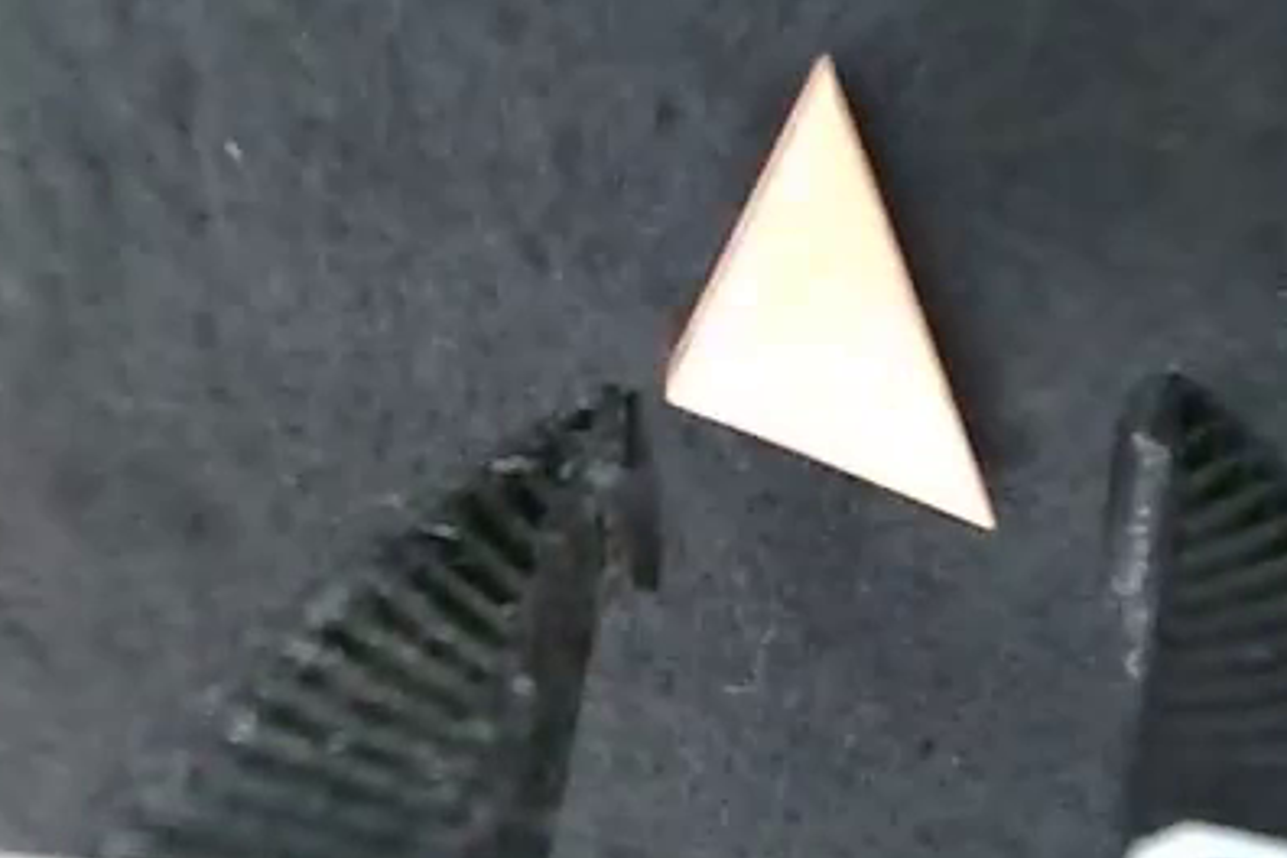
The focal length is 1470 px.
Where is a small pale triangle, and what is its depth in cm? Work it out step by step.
Location: (804, 352)
Edge pixels: (668, 379), (912, 291)
Size in pixels = √((912 - 668)² + (379 - 291)²) = 259 px
Actual size ≈ 2.4 cm
Distance = focal length · actual size / size in pixels = 1470 · 2.4 / 259 = 13.6 cm
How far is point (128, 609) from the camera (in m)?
0.161
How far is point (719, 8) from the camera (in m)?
0.134
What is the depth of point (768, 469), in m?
0.152
